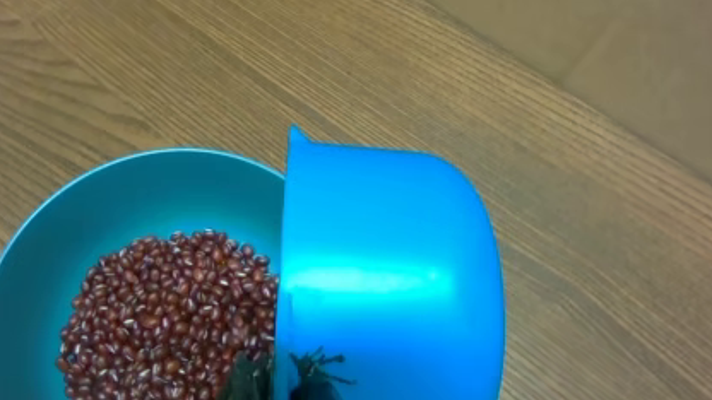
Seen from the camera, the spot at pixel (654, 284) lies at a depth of 41 cm.
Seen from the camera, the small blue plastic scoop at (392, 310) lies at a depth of 11 cm.
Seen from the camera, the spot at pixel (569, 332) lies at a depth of 38 cm.
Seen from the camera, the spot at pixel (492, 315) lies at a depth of 11 cm.
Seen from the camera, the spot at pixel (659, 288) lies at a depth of 41 cm.
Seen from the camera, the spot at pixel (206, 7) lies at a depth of 45 cm.
